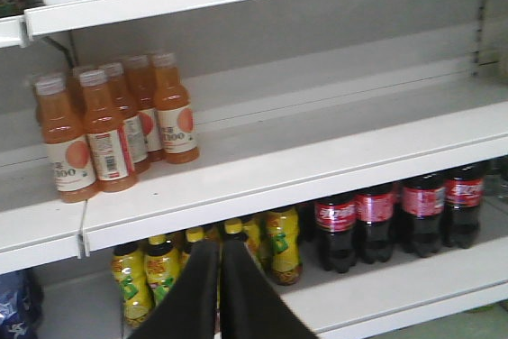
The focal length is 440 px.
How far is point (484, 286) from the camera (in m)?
0.84
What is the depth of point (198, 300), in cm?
8.5
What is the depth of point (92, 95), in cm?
69.8
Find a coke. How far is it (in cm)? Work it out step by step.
Location: (465, 180)
Edges: (446, 202), (479, 205)
Span in the image = sqrt((479 - 446)^2 + (205 - 202)^2) = 33 px
True span: about 7.1 cm
Distance from the camera = focal length * true span / span in the image = 440 * 7.1 / 33 = 94.7 cm
